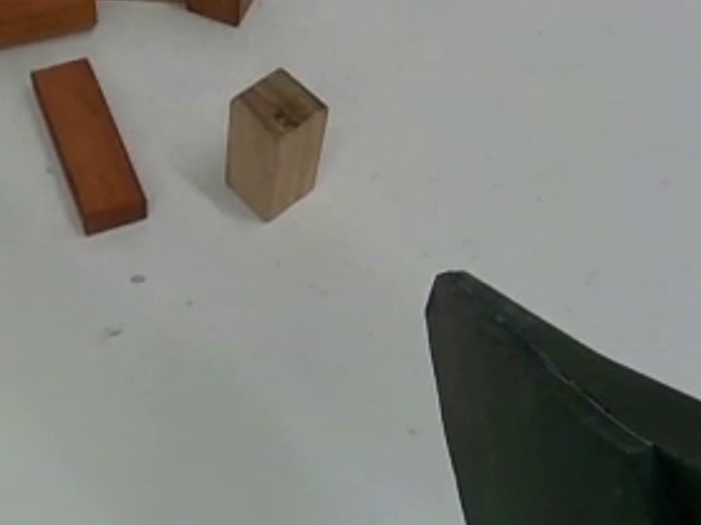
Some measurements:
Along the camera's left-right direction, which way would the plain tan block at (276, 142) have to move to get farther from the longer reddish-brown bar at (86, 145): right or left?
A: right
B: left
Answer: A: right
If the goal is to get the short reddish-brown bar at (31, 11) farther from the photo's vertical midline, should I tap its left or right side?
A: right
B: left
Answer: A: right
Which side of the longer reddish-brown bar at (86, 145), right or left, should a spoon go if it must sit between the longer reddish-brown bar at (86, 145) and the plain tan block at (276, 142) in the picture?
A: right
B: left
Answer: A: right
To push the short reddish-brown bar at (31, 11) off the nearer of the photo's left and right edges, which side of it do I poke, right or left?
A: right
B: left
Answer: A: right
